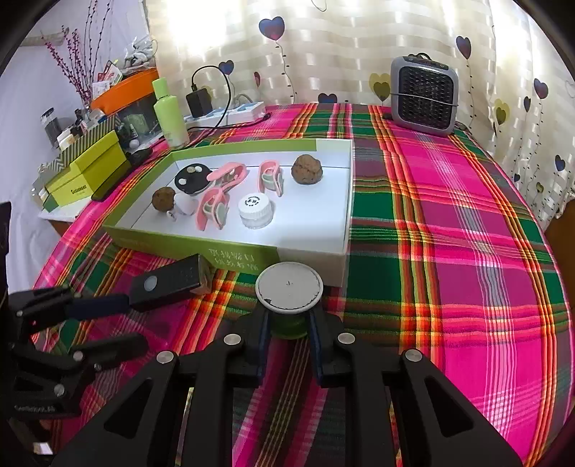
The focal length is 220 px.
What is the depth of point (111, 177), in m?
0.346
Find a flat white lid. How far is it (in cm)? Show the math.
Location: (288, 286)
Edges: (254, 288), (323, 288)
Size in pixels = 323 - 254 = 69 px
Actual size ≈ 3.5 cm
Distance = focal length · actual size / size in pixels = 220 · 3.5 / 69 = 11.2 cm
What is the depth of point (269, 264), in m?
0.136
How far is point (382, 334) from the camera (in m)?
0.113
